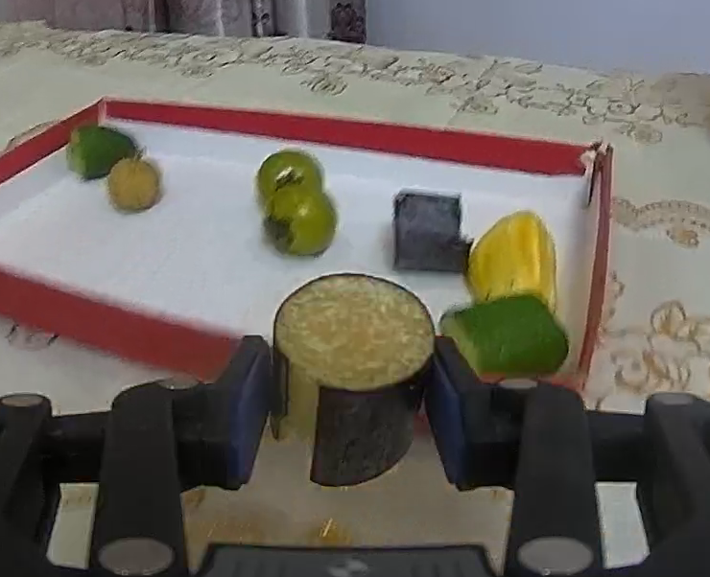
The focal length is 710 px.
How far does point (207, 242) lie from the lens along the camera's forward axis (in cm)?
35.2

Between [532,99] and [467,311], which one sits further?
[532,99]

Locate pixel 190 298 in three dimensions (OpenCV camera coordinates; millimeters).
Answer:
(-73, 5, 314)

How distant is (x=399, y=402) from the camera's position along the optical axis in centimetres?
12.9

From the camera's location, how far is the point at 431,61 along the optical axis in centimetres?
58.3

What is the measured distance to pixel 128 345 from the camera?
270 mm

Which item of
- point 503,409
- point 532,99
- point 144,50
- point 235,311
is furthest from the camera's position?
point 144,50

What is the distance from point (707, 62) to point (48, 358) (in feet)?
3.455

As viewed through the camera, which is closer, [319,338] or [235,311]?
[319,338]

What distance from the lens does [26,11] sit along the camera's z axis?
2.981 ft

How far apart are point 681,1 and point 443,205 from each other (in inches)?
35.44

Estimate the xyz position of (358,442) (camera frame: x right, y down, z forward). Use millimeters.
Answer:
(1, 29, 132)

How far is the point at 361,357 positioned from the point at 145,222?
0.881ft

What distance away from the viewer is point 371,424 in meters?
0.130

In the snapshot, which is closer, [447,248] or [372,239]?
[447,248]

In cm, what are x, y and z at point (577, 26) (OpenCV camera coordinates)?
(37.7, -43.1, 110.3)

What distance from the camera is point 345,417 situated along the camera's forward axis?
128 millimetres

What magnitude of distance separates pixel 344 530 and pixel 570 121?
14.45 inches

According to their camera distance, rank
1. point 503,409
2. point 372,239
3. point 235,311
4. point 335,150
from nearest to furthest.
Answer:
point 503,409
point 235,311
point 372,239
point 335,150

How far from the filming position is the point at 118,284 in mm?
321

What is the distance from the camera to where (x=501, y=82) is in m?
0.546

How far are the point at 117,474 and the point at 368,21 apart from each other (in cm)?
141.3

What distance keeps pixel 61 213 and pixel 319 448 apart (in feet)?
0.975
